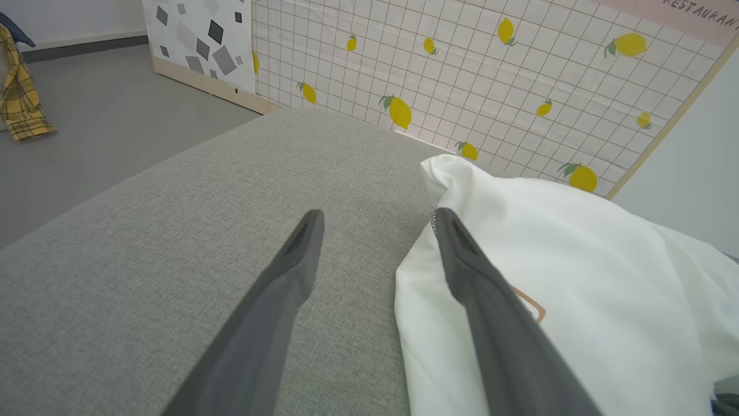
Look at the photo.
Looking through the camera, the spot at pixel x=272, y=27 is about 91.5 centimetres away.
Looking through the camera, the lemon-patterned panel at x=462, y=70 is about 78.0 centimetres away.
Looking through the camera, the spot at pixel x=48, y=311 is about 16.1 centimetres away.
